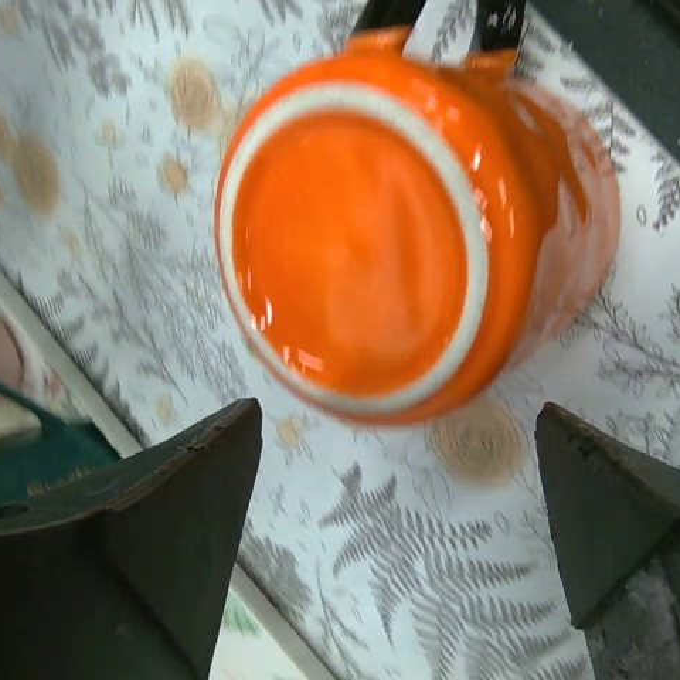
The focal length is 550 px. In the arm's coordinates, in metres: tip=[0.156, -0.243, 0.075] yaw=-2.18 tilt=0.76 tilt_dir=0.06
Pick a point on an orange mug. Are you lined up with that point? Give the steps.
Orange mug: at (418, 216)
Spot straight below the gripper: (487, 355)
Error right in the picture ≈ 0.018 m, after correcting for the viewing angle (in raw pixels, the point is left of the landing spot)
Error up in the picture ≈ 0.054 m
Picture right, in the arm's axes = (cos(yaw), sin(yaw)) = (cos(-2.18), sin(-2.18)) = (-0.572, -0.820)
Picture up, in the arm's axes = (-sin(yaw), cos(yaw)) = (0.820, -0.572)
Move = error right × picture right + error up × picture up = 0.018 × (-0.572, -0.820) + 0.054 × (0.820, -0.572) = (0.034, -0.046) m
Goal = tip + move = (0.156, -0.243) + (0.034, -0.046) = (0.190, -0.289) m
Distance to move = √(0.034² + (-0.046)²) = 0.057 m
Lined up (within 0.02 m)? 0.057 ≥ 0.02, so no
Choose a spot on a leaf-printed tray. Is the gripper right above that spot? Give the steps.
Leaf-printed tray: at (261, 648)
Spot straight below the gripper: (487, 355)
Error right in the picture ≈ -0.130 m
Error up in the picture ≈ -0.204 m
Picture right, in the arm's axes = (cos(yaw), sin(yaw)) = (cos(-2.18), sin(-2.18)) = (-0.572, -0.820)
Picture up, in the arm's axes = (-sin(yaw), cos(yaw)) = (0.820, -0.572)
Move = error right × picture right + error up × picture up = -0.130 × (-0.572, -0.820) + (-0.204) × (0.820, -0.572) = (-0.093, 0.223) m
Goal = tip + move = (0.156, -0.243) + (-0.093, 0.223) = (0.063, -0.020) m
Distance to move = √((-0.093)² + 0.223²) = 0.242 m
Lined up (within 0.02 m)? 0.242 ≥ 0.02, so no
